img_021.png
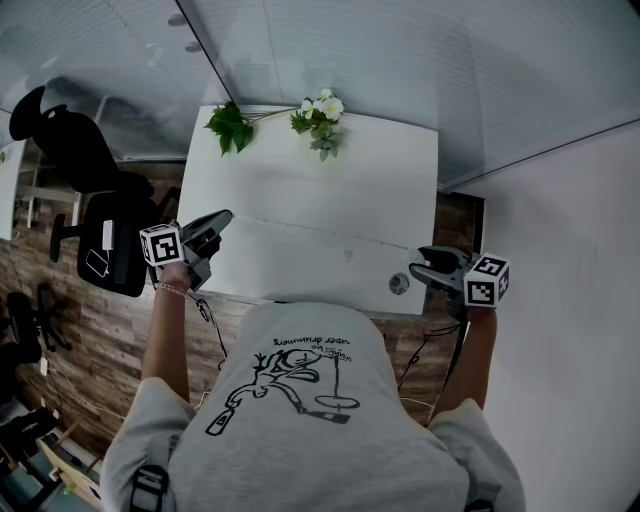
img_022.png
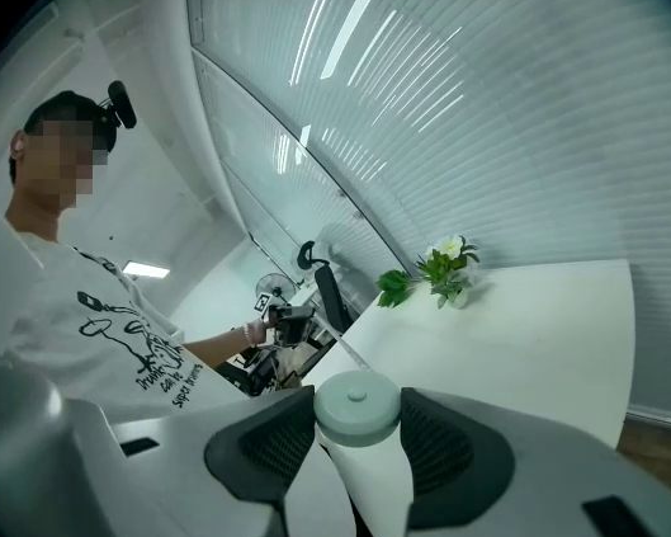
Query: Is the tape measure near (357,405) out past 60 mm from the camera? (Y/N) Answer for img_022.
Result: Y
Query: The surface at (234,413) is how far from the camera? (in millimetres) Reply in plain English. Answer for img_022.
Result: Along the camera's viewing axis, the surface at (234,413) is 61 mm out.
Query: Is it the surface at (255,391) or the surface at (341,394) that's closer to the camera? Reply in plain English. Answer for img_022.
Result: In the comparison between the surface at (255,391) and the surface at (341,394), the closer to the camera is the surface at (341,394).
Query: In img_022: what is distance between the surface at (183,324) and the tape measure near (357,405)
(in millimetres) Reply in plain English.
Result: The Euclidean distance from the surface at (183,324) to the tape measure near (357,405) measures 5604 mm.
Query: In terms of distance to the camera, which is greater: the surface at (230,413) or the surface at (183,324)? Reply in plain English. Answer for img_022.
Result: Of the surface at (230,413) and the surface at (183,324), the one sitting further away is the surface at (183,324).
